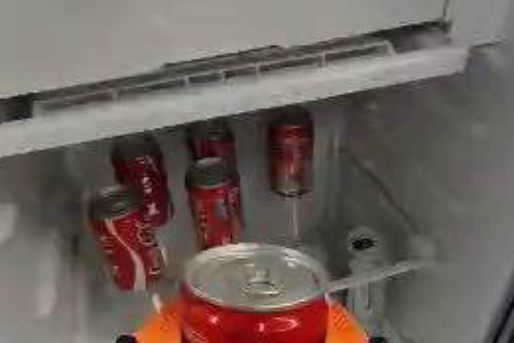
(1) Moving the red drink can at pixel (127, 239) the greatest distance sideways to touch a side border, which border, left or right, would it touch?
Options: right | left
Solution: right
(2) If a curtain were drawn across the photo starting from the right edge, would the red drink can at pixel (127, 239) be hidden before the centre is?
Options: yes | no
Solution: no
